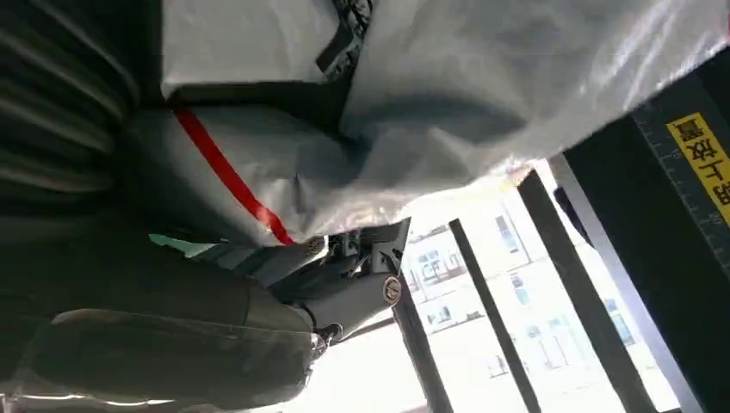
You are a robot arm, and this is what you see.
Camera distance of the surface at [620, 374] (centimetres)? about 229.2 cm
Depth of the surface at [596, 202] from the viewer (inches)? about 10.4 in
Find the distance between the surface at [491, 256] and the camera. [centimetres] about 267.0 cm
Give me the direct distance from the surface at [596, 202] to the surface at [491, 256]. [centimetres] about 254.1 cm
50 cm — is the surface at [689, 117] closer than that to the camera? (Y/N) Y
